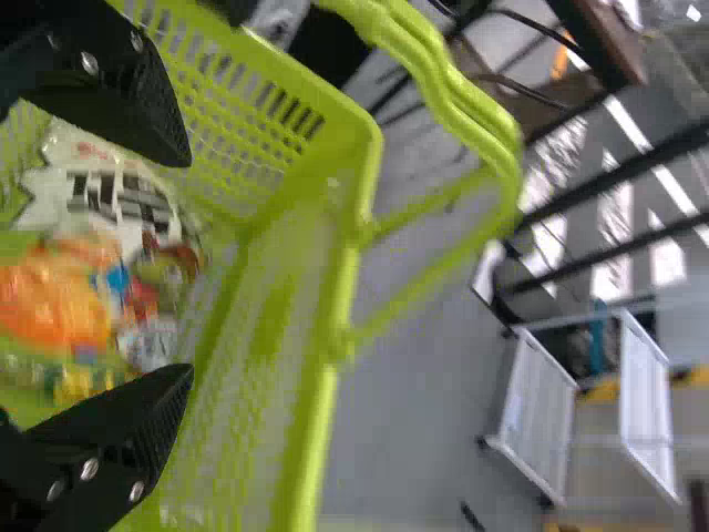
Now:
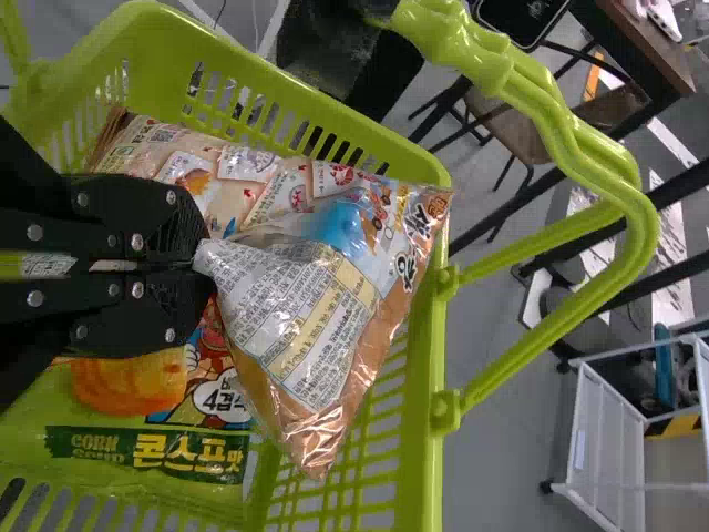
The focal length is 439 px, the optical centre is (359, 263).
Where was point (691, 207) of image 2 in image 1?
[641, 192]
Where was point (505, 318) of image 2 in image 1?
[459, 287]
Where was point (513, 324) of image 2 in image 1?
[465, 293]
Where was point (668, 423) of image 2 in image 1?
[596, 389]
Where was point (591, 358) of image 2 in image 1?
[532, 326]
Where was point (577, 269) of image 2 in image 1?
[527, 242]
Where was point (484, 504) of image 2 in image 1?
[424, 457]
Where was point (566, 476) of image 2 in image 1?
[499, 432]
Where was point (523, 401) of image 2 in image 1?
[467, 364]
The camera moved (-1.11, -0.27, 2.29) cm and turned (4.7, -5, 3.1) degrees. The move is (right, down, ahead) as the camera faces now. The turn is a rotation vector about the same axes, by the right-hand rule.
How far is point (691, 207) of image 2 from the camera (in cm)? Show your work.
In image 1: (641, 192)
Lens distortion: small
Corrected for the turn = (641, 192) rotated by (-4.7, 5, -3.1) degrees = (691, 208)
Disparity in y = 208 - 207 = 1 px, too small to triangulate
Depth ≈ 362.1 cm
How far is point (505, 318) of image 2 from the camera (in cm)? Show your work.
In image 1: (459, 287)
Lens distortion: small
Corrected for the turn = (459, 287) rotated by (-4.7, 5, -3.1) degrees = (503, 318)
Disparity in x = 503 - 505 = -2 px, too small to triangulate
Depth ≈ 176.0 cm
